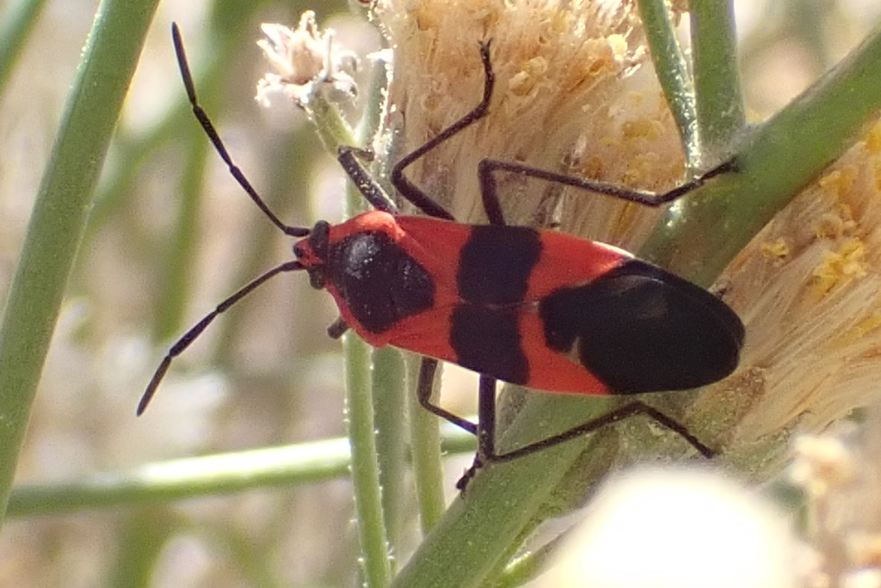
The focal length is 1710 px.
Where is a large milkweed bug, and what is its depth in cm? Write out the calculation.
Location: (503, 294)
Edge pixels: (199, 122), (736, 360)
Size in the image = √((736 − 199)² + (360 − 122)²) = 587 px
Real size ≈ 1.7 cm
Distance = focal length × real size ÷ size in the image = 1710 × 1.7 ÷ 587 = 5.0 cm
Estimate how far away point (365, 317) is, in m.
0.050
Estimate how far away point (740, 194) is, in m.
0.040
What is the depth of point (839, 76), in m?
0.039
